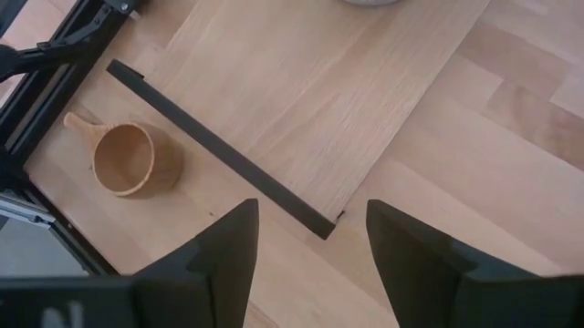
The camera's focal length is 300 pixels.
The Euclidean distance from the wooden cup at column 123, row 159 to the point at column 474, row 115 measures 0.429 meters.
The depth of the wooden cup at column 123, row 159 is 0.383 meters.
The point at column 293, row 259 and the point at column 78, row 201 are 0.334 meters apart.
